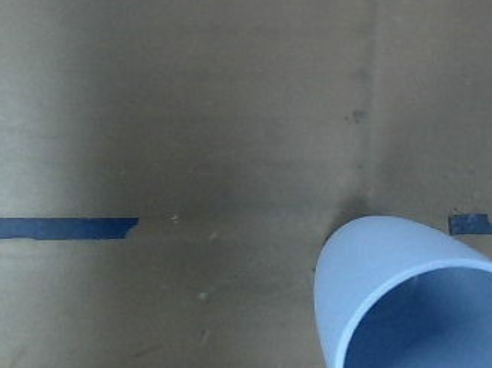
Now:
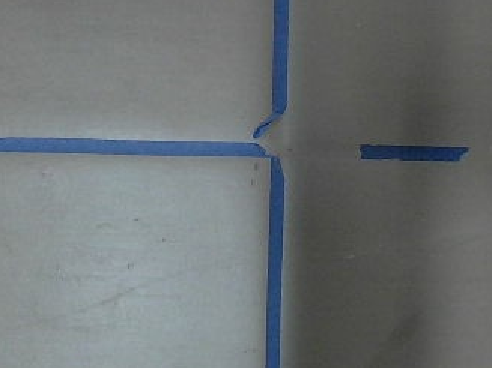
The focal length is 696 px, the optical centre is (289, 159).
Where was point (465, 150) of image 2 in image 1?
[133, 223]
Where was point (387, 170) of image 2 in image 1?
[13, 254]
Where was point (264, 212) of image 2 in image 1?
out of view
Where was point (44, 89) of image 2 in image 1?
out of view
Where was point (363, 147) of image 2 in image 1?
out of view
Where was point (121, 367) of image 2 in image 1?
out of view
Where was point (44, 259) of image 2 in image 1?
out of view
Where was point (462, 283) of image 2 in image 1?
out of view
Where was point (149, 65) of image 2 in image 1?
out of view
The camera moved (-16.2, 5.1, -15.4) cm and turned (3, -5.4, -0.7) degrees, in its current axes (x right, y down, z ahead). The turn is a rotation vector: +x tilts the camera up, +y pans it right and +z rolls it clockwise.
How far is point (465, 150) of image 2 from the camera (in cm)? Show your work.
In image 1: (133, 223)
Lens distortion: small
With the camera's turn undone = (133, 223) rotated by (-3, 5.4, 0.7) degrees = (199, 257)
Shift in x = 199 - 465 = -266 px
Pixels from centre = 199 - 289 = -90 px
Depth = (focal length * move right - pixels from centre * move ahead) / shift = (696 * (-16.2) - (-90) * (-15.4)) / (-266) = (-11275.2 - 1386) / (-266) = -12661.2 / (-266) = 47.6 cm
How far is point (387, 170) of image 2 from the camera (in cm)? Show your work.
In image 1: (13, 254)
Lens distortion: small
With the camera's turn undone = (13, 254) rotated by (-3, 5.4, 0.7) degrees = (83, 285)
Shift in x = 83 - 387 = -304 px
Pixels from centre = 83 - 289 = -206 px
Depth = (focal length * move right - pixels from centre * move ahead) / shift = (696 * (-16.2) - (-206) * (-15.4)) / (-304) = (-11275.2 - 3172.4) / (-304) = -14447.6 / (-304) = 47.5 cm
